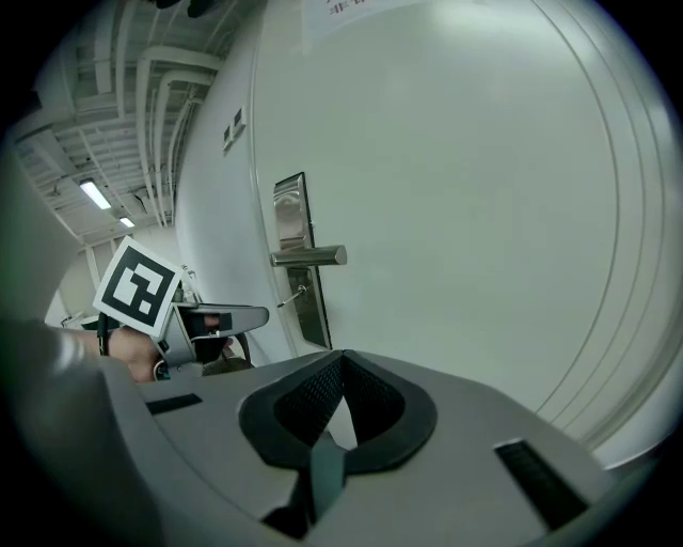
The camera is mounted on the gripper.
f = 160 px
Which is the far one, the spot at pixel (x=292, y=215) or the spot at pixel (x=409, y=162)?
The spot at pixel (x=292, y=215).

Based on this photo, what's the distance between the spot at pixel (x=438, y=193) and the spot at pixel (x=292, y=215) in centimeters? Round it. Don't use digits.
Twenty-one centimetres.

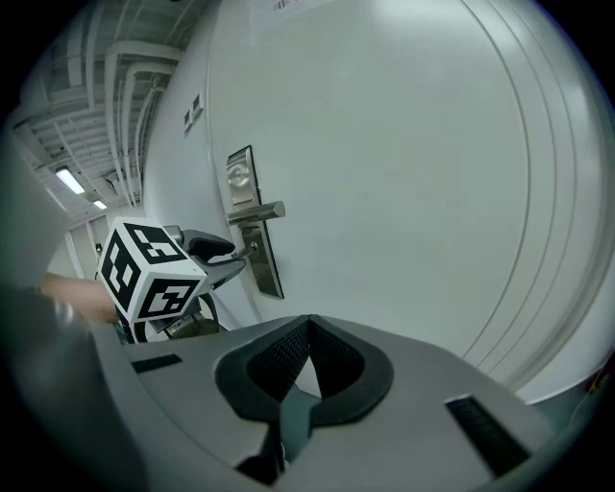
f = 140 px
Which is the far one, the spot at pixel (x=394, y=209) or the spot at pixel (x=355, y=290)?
The spot at pixel (x=355, y=290).

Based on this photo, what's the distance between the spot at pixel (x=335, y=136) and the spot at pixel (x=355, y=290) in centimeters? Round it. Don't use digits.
Twenty-four centimetres.

